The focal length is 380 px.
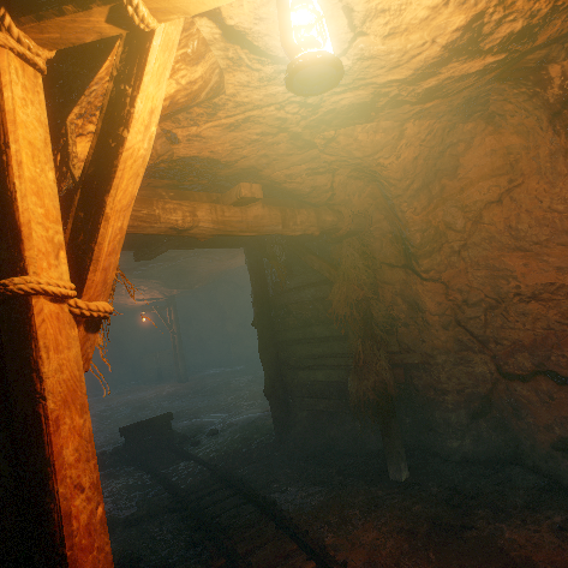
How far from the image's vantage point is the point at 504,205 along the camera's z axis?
4454 millimetres

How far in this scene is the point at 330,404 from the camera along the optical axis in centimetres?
687

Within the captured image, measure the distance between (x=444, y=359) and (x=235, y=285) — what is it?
18.6 meters

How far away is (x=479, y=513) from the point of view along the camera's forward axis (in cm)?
445

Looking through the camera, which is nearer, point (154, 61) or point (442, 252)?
point (154, 61)

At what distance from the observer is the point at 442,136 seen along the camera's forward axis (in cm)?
442

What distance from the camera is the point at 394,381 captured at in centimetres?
558

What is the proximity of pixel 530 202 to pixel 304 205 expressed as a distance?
9.89 feet

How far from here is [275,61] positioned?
281 cm

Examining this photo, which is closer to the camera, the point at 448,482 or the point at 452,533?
the point at 452,533

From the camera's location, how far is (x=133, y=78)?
5.79 feet

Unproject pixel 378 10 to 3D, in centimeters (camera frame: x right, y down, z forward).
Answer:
(60, -171, 233)

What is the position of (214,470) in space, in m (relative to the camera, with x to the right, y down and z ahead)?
(-1.21, 3.32, 7.07)

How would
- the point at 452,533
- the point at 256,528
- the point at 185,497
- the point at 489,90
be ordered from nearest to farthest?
1. the point at 489,90
2. the point at 452,533
3. the point at 256,528
4. the point at 185,497

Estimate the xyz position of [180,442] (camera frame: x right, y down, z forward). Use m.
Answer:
(-2.46, 3.84, 9.66)

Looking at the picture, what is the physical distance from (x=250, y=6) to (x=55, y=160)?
1460 mm

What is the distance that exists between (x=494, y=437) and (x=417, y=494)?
1.45m

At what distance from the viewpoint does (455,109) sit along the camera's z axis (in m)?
4.07

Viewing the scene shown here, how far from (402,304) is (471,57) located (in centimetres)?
355

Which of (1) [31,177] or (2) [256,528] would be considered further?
(2) [256,528]

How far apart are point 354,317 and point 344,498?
2.45 metres

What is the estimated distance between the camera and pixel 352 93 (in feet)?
11.4

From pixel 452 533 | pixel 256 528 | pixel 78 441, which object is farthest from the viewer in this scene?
pixel 256 528
